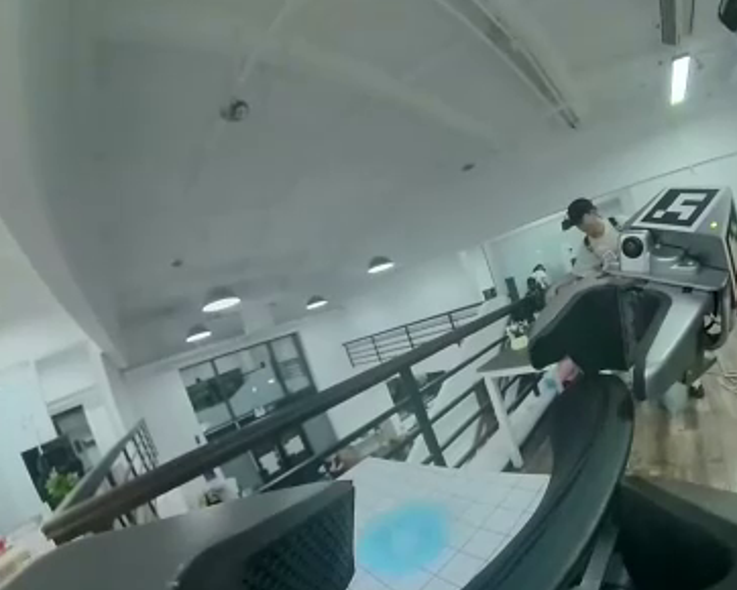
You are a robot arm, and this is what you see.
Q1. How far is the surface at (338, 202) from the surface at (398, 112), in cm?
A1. 184.4

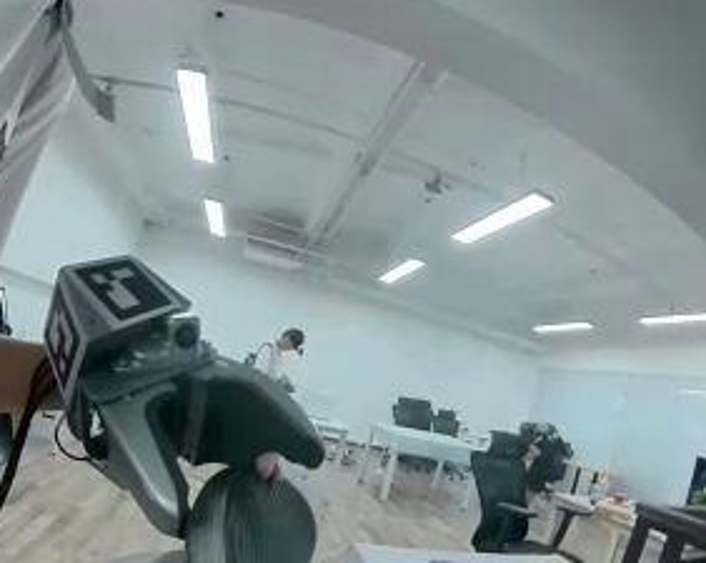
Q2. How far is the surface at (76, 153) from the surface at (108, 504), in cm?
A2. 330.4

